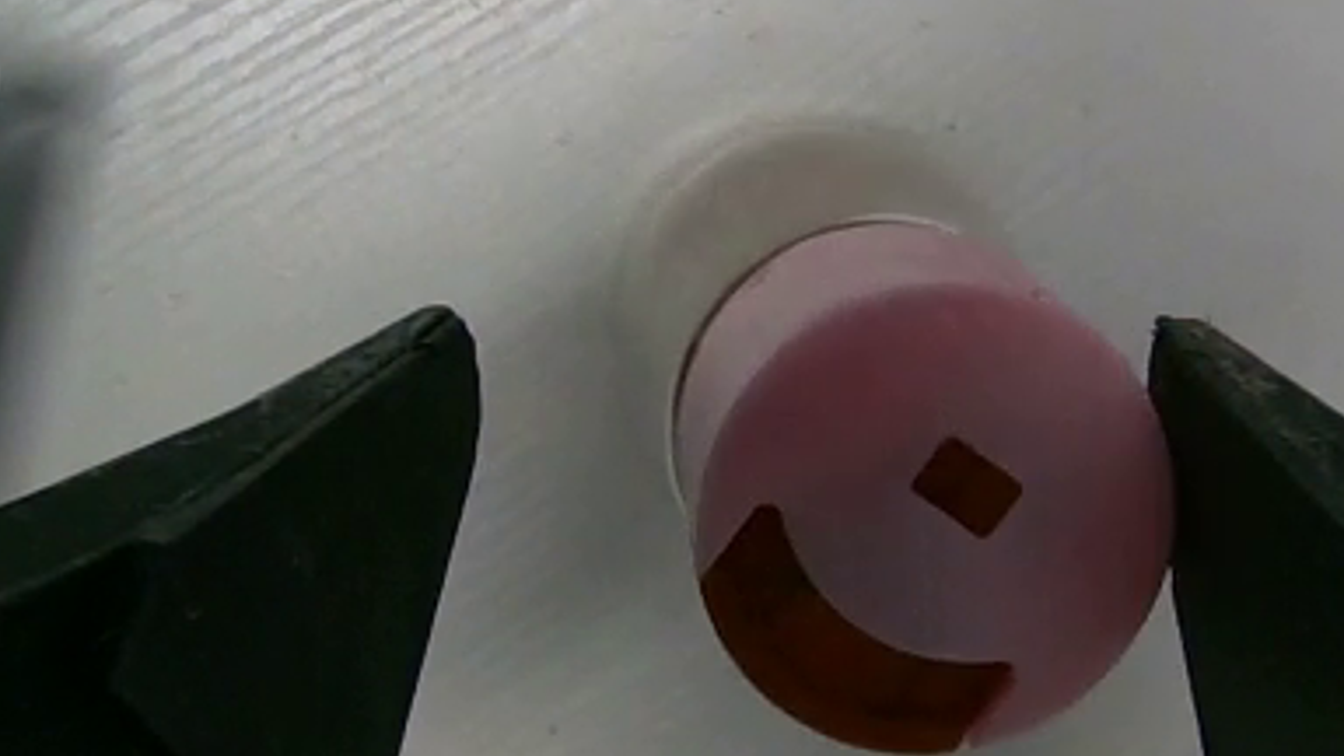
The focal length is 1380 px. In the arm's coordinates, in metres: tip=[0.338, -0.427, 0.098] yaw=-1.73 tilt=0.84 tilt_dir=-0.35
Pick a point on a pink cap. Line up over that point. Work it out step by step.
Pink cap: pixel (925, 470)
Going straight down, the gripper lands at: (806, 343)
Offset right in the picture ≈ 0.007 m
Offset up in the picture ≈ -0.008 m
Picture right, in the arm's axes = (cos(yaw), sin(yaw)) = (cos(-1.73), sin(-1.73)) = (-0.159, -0.987)
Picture up, in the arm's axes = (-sin(yaw), cos(yaw)) = (0.987, -0.159)
Move = offset right × picture right + offset up × picture up = 0.007 × (-0.159, -0.987) + (-0.008) × (0.987, -0.159) = (-0.009, -0.006) m
New position = tip + move = (0.338, -0.427) + (-0.009, -0.006) = (0.329, -0.433) m
Length of the move = √((-0.009)² + (-0.006)²) = 0.011 m
Lined up before moving (within 0.02 m)? 0.011 < 0.02, so yes
